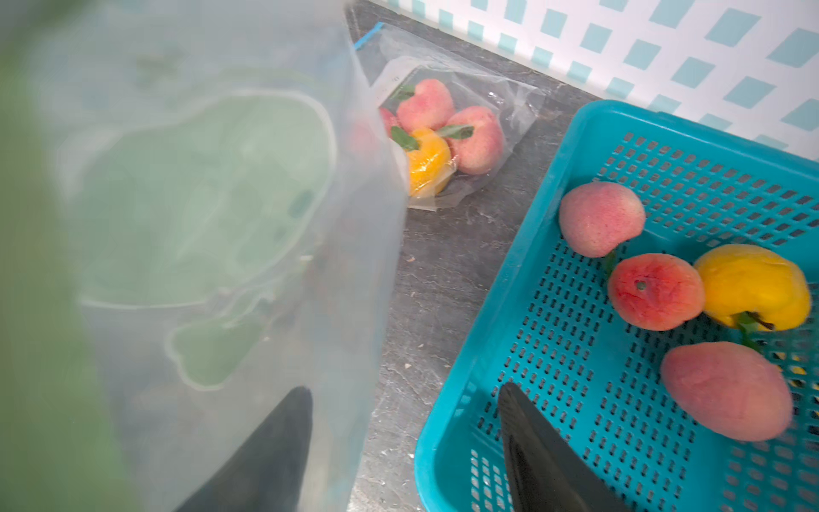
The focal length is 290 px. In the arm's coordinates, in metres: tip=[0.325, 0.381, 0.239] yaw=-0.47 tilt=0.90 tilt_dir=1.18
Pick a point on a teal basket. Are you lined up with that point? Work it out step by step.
Teal basket: at (621, 400)
Spot straight below the gripper: (426, 398)
Offset right in the picture ≈ 0.188 m
Offset up in the picture ≈ 0.000 m
Picture right, in the arm's axes = (cos(yaw), sin(yaw)) = (cos(-0.47), sin(-0.47)) = (0.892, -0.453)
Picture up, in the arm's axes = (-sin(yaw), cos(yaw)) = (0.453, 0.892)
Move = offset right · picture right + offset up · picture up = 0.188 · (0.892, -0.453) + 0.000 · (0.453, 0.892) = (0.168, -0.085) m
New position = tip + move = (0.325, 0.381) + (0.168, -0.085) = (0.493, 0.296) m
Distance to move = √(0.168² + (-0.085)²) = 0.188 m
Lined up (within 0.02 m)? 0.188 ≥ 0.02, so no
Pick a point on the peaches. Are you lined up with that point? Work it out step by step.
Peaches: at (655, 291)
Spot straight below the gripper: (426, 398)
Offset right in the picture ≈ 0.205 m
Offset up in the picture ≈ 0.082 m
Picture right, in the arm's axes = (cos(yaw), sin(yaw)) = (cos(-0.47), sin(-0.47)) = (0.892, -0.453)
Picture up, in the arm's axes = (-sin(yaw), cos(yaw)) = (0.453, 0.892)
Move = offset right · picture right + offset up · picture up = 0.205 · (0.892, -0.453) + 0.082 · (0.453, 0.892) = (0.220, -0.020) m
New position = tip + move = (0.325, 0.381) + (0.220, -0.020) = (0.545, 0.361) m
Distance to move = √(0.220² + (-0.020)²) = 0.221 m
Lined up (within 0.02 m)? 0.221 ≥ 0.02, so no
